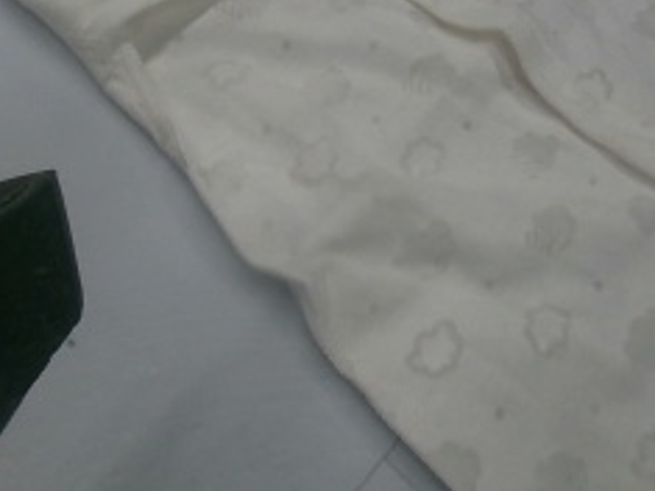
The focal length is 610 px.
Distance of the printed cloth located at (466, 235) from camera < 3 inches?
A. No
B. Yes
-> A
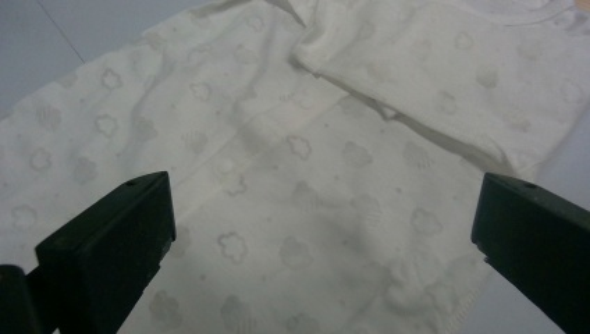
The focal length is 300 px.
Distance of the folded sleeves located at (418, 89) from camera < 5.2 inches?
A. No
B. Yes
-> A
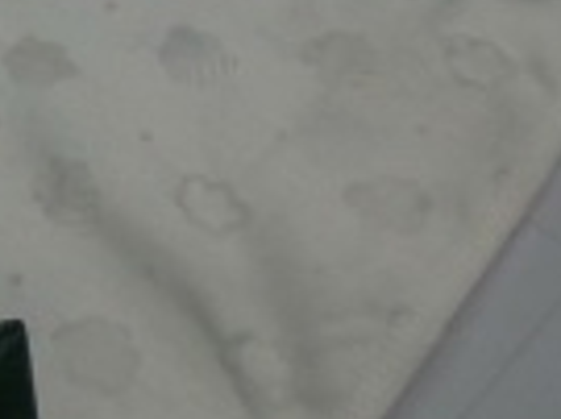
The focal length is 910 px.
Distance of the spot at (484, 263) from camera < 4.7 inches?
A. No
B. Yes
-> A
